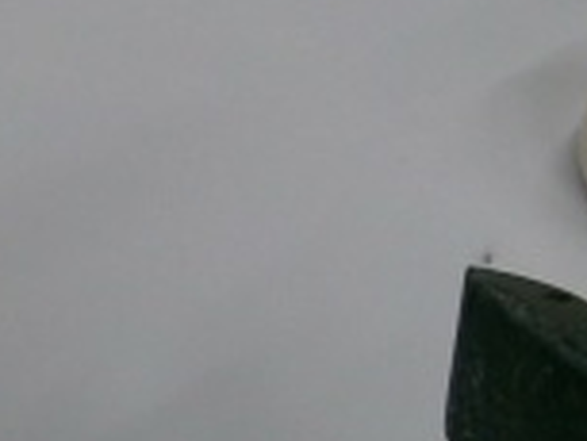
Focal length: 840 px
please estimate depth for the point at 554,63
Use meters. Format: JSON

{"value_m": 0.255}

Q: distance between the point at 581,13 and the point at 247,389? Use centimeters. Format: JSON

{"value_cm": 16.5}

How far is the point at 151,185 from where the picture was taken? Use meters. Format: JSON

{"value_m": 0.202}

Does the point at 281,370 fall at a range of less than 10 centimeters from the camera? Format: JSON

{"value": false}

